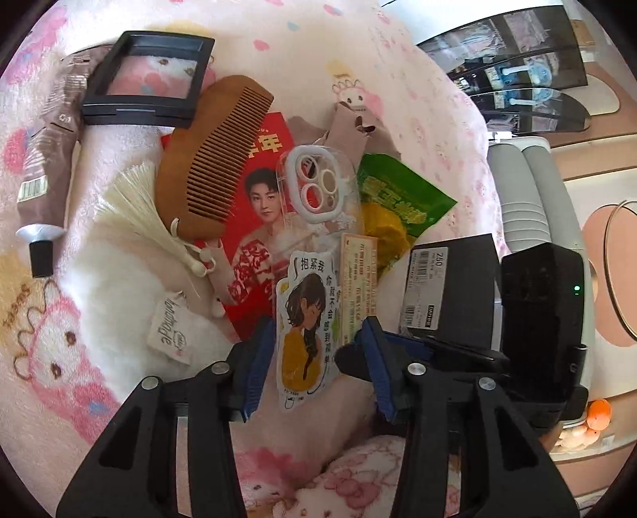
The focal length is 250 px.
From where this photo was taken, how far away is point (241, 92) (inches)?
Approximately 5.3in.

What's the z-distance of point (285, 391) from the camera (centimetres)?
Point (285, 391) sits about 13.8cm away.

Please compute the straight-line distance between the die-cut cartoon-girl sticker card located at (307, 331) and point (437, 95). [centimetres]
They're about 92.6cm apart.

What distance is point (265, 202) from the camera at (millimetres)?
About 145mm.

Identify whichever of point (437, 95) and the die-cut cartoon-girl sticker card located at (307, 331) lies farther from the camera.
It's point (437, 95).

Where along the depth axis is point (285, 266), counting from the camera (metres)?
I'd say 0.146m.

